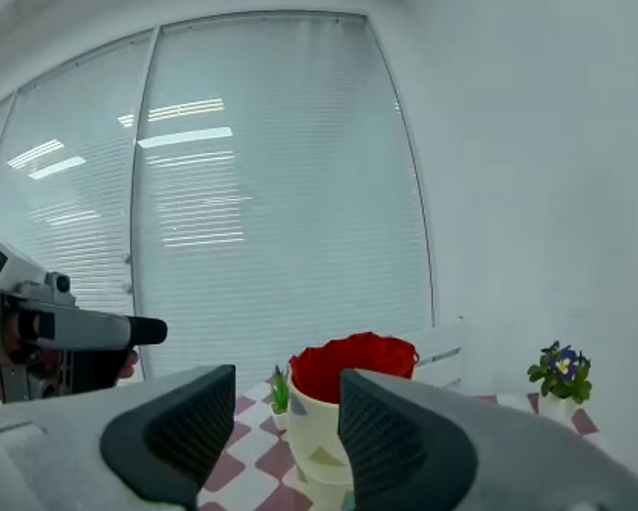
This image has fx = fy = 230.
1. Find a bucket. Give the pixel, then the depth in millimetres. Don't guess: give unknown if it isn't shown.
(317, 430), 233 mm
